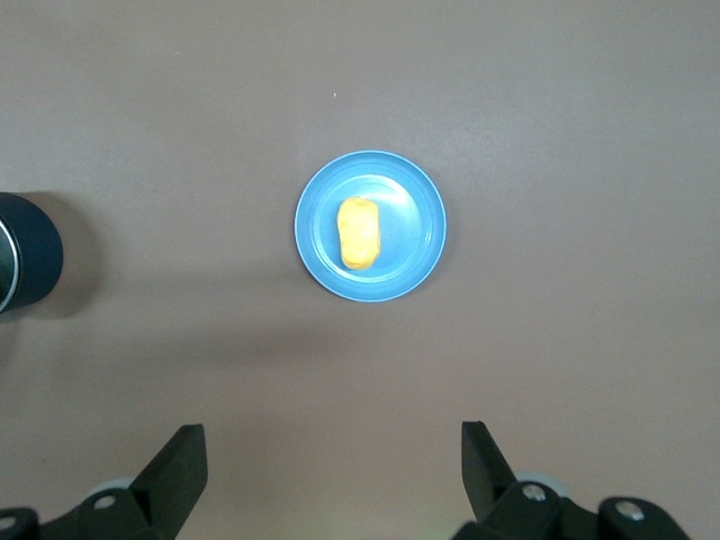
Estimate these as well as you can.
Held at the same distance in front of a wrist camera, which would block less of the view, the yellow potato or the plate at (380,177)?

the yellow potato

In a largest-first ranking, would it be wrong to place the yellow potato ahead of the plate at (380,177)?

yes

